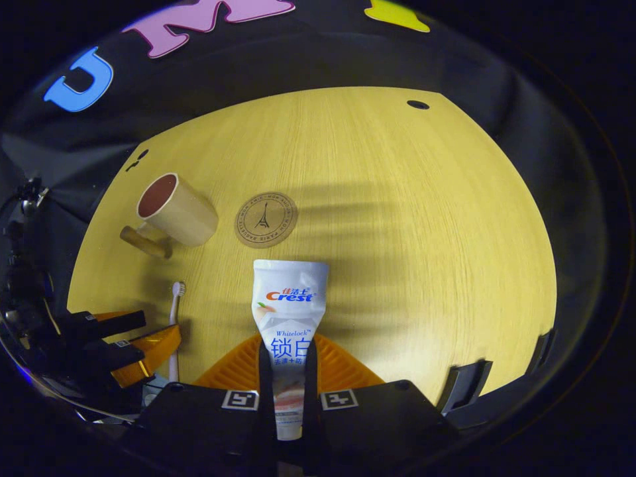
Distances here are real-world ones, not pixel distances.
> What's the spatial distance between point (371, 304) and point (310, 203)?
About 170 millimeters.
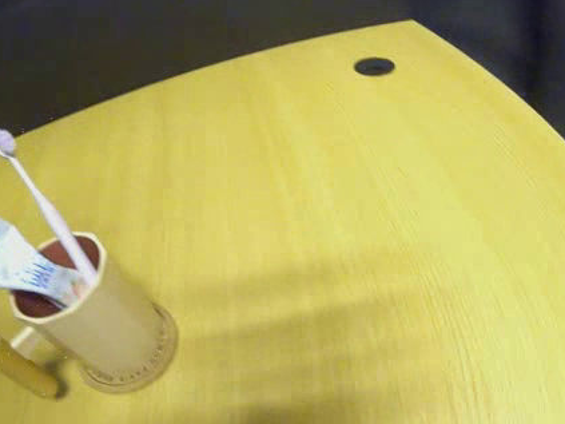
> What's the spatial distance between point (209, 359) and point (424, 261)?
About 188 millimeters.
